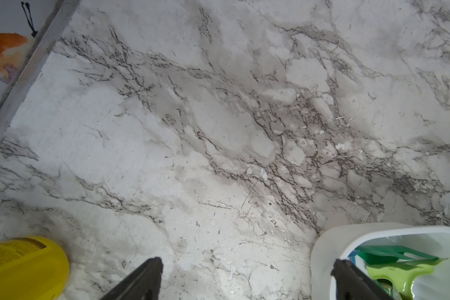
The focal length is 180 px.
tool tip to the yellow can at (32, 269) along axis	1.5 inches
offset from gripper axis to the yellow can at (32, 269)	left by 7.2 inches, down by 2.2 inches
